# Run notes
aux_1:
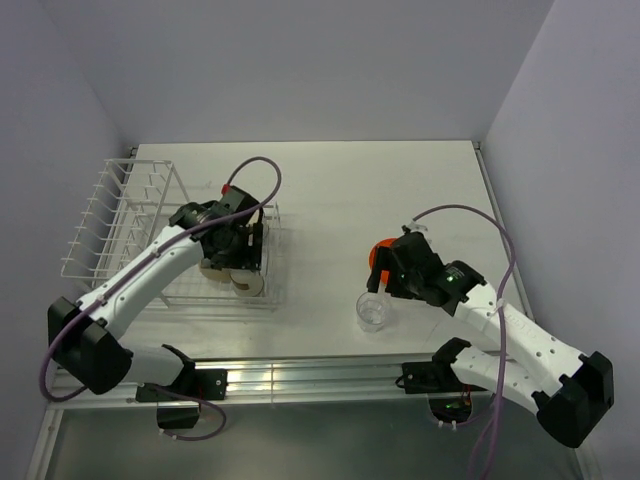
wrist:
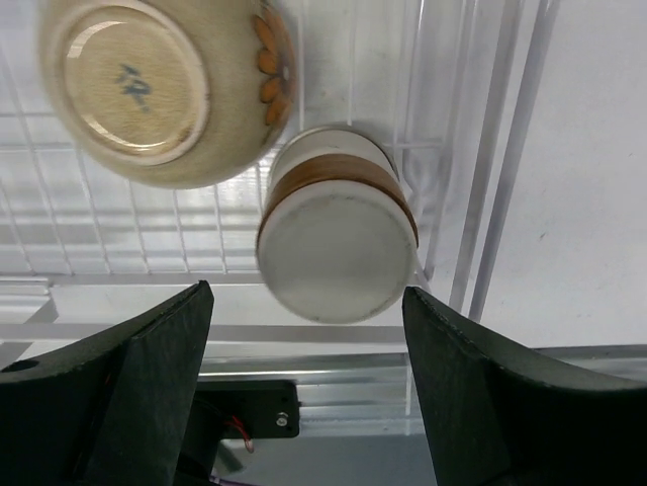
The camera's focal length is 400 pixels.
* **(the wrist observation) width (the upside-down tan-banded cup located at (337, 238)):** 2.4 inches
